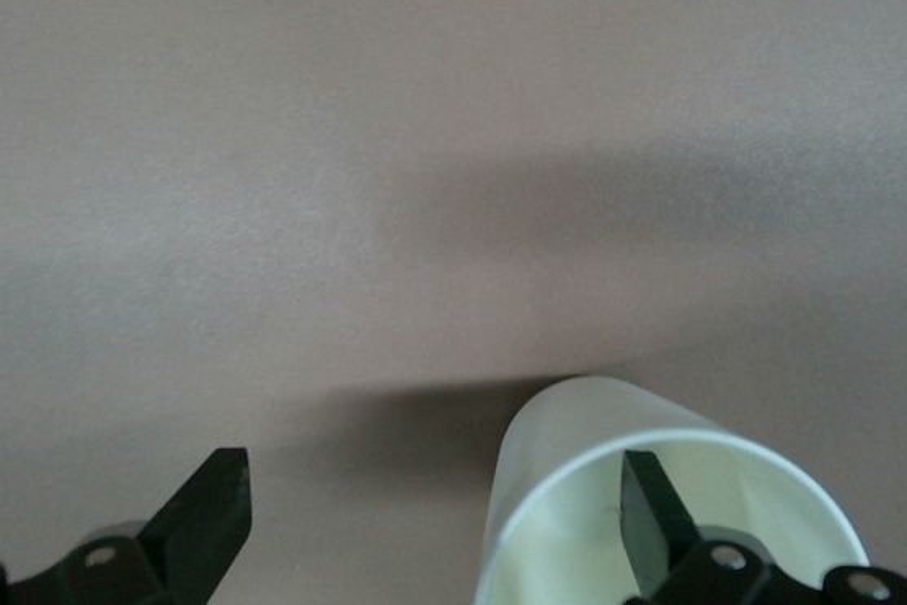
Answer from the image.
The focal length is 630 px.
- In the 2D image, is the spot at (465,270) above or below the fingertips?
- above
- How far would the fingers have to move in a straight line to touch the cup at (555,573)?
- 0.055 meters
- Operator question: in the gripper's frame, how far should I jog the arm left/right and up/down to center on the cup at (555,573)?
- 0.034 meters right and 0.038 meters down
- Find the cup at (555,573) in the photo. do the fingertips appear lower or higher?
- higher
